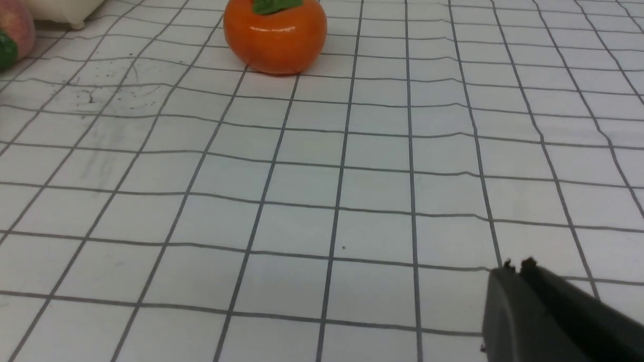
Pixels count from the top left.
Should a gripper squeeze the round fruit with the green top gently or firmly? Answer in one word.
Gently

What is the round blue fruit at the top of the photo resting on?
The round fruit is orange, not blue, and it rests on a white surface with dark grid lines.

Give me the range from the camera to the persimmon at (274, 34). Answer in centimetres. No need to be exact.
38 centimeters

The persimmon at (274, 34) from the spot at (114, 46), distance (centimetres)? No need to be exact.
17 centimeters

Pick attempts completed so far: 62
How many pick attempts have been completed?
62 pick attempts

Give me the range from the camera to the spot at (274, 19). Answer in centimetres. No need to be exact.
38 centimeters

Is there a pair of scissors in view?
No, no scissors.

